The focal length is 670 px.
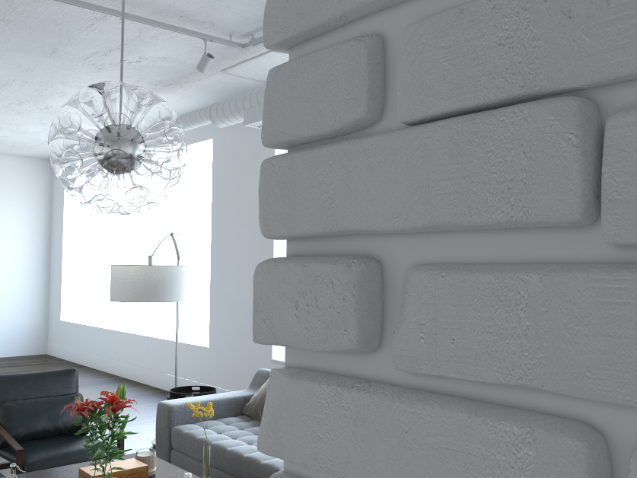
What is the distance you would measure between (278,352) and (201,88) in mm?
2698

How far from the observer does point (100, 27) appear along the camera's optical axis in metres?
5.04

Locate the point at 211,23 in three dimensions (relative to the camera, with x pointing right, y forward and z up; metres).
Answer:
(-0.78, 4.92, 1.56)

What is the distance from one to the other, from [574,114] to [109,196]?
260cm

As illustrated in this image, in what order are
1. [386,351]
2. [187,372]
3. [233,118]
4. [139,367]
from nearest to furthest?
[386,351], [233,118], [187,372], [139,367]

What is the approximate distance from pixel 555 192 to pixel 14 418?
16.1 ft

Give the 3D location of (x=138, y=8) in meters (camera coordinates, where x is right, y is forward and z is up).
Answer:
(-1.24, 4.65, 1.58)

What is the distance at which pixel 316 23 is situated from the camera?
468mm

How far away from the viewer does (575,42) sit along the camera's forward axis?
32 centimetres

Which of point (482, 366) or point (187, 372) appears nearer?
point (482, 366)

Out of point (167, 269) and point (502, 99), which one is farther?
point (167, 269)

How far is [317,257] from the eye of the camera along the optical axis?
458 mm

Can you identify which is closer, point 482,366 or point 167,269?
point 482,366

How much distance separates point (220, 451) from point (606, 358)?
13.0 feet

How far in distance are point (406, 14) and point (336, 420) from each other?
260 millimetres

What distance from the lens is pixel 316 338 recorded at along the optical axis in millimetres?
439

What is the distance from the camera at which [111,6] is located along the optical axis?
15.2 feet

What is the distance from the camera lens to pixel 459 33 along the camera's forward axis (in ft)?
1.21

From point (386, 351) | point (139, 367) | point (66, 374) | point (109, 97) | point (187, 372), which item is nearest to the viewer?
point (386, 351)

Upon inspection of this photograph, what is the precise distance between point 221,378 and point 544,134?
23.2 feet

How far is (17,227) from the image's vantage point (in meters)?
11.0

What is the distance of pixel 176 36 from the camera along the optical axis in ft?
17.1

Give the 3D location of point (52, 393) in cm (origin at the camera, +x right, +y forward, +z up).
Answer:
(-192, 492, -111)
